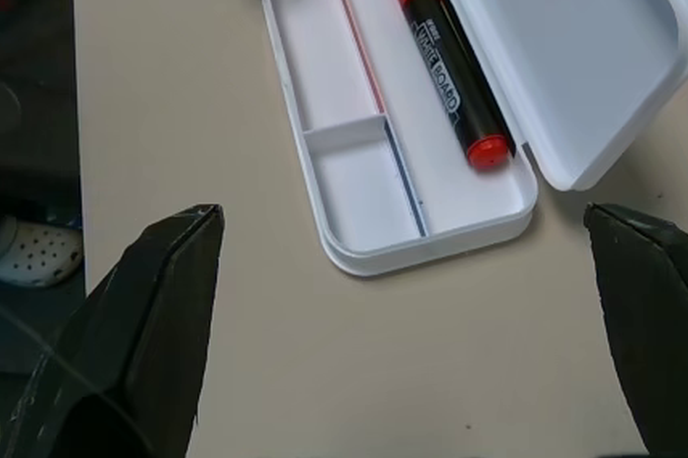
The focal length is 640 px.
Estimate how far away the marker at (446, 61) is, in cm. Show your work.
Physical size ≈ 1.8 cm
Edges: (427, 70), (467, 53)
Apparent size = √((467 - 427)² + (70 - 53)²) = 43 px
Depth = focal length × physical size / apparent size = 640 × 1.8 / 43 = 26.8 cm
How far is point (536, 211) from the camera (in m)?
0.25
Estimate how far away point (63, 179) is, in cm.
47.8
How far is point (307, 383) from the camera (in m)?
0.22
